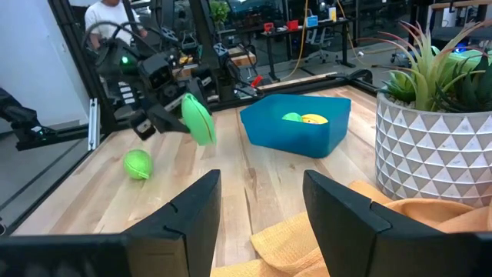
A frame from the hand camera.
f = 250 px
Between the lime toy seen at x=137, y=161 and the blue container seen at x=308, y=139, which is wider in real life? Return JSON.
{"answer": "blue container"}
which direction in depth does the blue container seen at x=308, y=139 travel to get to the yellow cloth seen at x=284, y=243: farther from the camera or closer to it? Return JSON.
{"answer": "closer"}
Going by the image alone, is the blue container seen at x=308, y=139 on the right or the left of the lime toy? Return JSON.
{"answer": "right"}
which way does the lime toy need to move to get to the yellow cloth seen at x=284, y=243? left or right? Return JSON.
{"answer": "right"}
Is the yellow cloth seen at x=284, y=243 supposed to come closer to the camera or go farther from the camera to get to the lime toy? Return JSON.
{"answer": "farther"}
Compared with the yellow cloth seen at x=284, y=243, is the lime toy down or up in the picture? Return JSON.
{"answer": "up"}
